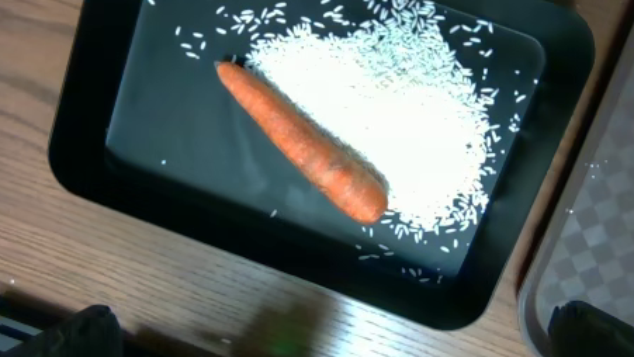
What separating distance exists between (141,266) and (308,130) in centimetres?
15.4

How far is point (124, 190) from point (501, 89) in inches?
9.73

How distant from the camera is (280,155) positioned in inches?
11.56

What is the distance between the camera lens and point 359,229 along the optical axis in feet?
0.97

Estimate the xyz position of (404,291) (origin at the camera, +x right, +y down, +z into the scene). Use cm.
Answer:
(5.5, 7.1, 28.8)

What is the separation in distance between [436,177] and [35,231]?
279 mm

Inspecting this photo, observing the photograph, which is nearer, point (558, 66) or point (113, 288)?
point (558, 66)

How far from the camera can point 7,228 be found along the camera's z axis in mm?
330

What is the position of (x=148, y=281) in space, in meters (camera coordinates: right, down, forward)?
(-0.117, 0.072, 0.322)

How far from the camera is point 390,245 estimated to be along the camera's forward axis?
0.965 feet

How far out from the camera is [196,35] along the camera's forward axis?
11.33 inches

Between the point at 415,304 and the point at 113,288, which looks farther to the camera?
the point at 113,288

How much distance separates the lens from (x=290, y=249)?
29.7cm

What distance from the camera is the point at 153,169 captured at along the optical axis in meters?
0.31

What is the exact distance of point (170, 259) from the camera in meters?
0.32

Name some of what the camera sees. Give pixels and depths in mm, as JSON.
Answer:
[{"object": "carrot", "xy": [300, 142], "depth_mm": 271}, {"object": "black tray", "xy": [153, 124], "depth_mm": 302}, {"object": "rice", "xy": [406, 90], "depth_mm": 276}]

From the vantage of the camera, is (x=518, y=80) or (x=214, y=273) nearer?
(x=518, y=80)

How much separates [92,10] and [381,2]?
167 mm
